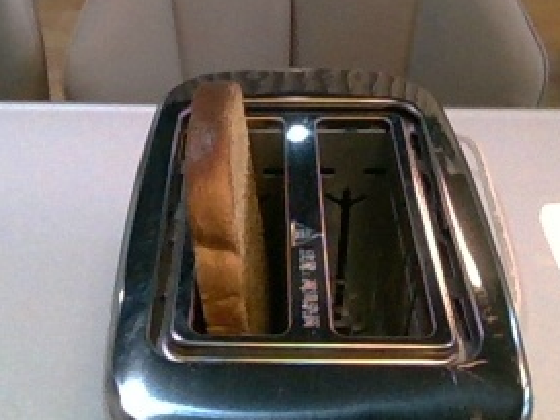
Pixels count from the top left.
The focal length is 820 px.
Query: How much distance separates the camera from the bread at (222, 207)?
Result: 31.8 cm
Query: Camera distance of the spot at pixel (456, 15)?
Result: 86.5 cm
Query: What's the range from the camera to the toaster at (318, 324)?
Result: 31.1 cm
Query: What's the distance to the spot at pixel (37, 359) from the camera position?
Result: 53.5 cm
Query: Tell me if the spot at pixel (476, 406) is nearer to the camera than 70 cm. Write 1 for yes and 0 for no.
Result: 1
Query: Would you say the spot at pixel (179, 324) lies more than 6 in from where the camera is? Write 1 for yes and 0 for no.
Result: 1
